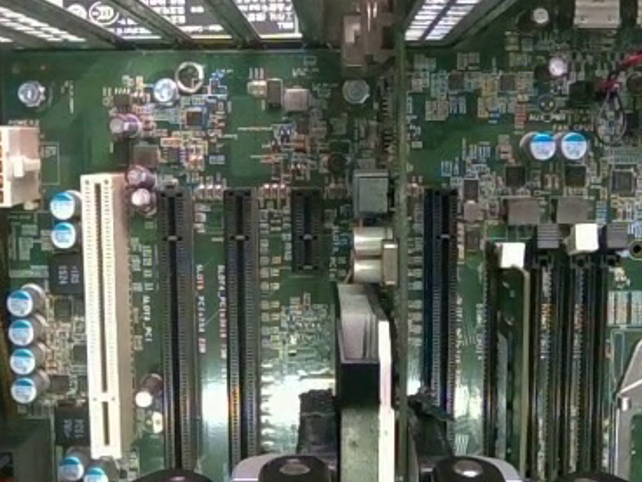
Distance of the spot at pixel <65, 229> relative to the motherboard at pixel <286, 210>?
It comes to 0.068 m.
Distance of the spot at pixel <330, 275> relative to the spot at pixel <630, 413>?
It comes to 0.106 m.
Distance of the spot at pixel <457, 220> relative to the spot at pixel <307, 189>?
It comes to 0.048 m.
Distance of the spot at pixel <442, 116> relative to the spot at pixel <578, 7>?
It comes to 0.050 m.
